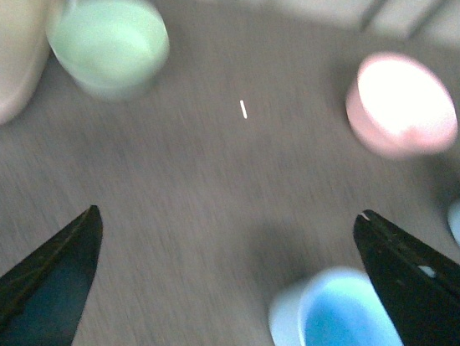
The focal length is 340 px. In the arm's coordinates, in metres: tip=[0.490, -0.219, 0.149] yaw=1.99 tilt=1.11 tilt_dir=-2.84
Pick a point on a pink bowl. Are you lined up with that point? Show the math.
Pink bowl: at (401, 116)
Spot straight below the gripper: (142, 309)
Offset right in the image ≈ 0.298 m
Offset up in the image ≈ 0.225 m
Image right, in the arm's axes = (cos(yaw), sin(yaw)) = (cos(1.99), sin(1.99)) = (-0.407, 0.913)
Image up, in the arm's axes = (-sin(yaw), cos(yaw)) = (-0.913, -0.407)
Move = offset right × image right + offset up × image up = 0.298 × (-0.407, 0.913) + 0.225 × (-0.913, -0.407) = (-0.327, 0.180) m
Goal = tip + move = (0.490, -0.219) + (-0.327, 0.180) = (0.163, -0.039) m
Length of the move = √((-0.327)² + 0.180²) = 0.373 m
Lined up (within 0.02 m)? 0.373 ≥ 0.02, so no
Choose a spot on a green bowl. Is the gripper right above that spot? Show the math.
Green bowl: at (109, 39)
Spot straight below the gripper: (142, 309)
Offset right in the image ≈ -0.068 m
Offset up in the image ≈ 0.280 m
Image right, in the arm's axes = (cos(yaw), sin(yaw)) = (cos(1.99), sin(1.99)) = (-0.407, 0.913)
Image up, in the arm's axes = (-sin(yaw), cos(yaw)) = (-0.913, -0.407)
Move = offset right × image right + offset up × image up = -0.068 × (-0.407, 0.913) + 0.280 × (-0.913, -0.407) = (-0.228, -0.176) m
Goal = tip + move = (0.490, -0.219) + (-0.228, -0.176) = (0.262, -0.395) m
Length of the move = √((-0.228)² + (-0.176)²) = 0.288 m
Lined up (within 0.02 m)? 0.288 ≥ 0.02, so no
